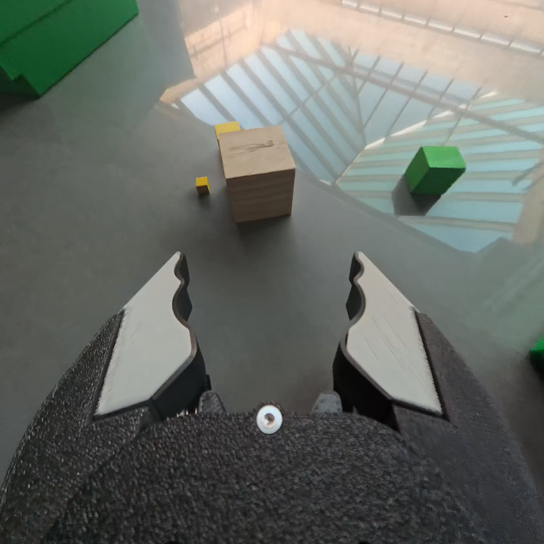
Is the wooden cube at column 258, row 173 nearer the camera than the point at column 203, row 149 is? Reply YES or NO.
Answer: YES
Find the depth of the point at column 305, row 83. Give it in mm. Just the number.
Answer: 301
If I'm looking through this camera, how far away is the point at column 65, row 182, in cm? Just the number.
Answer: 22.6
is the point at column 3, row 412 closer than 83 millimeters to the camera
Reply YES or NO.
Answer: NO
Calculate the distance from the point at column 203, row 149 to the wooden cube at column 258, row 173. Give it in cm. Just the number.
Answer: 12.4
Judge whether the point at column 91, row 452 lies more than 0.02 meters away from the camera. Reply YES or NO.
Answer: YES
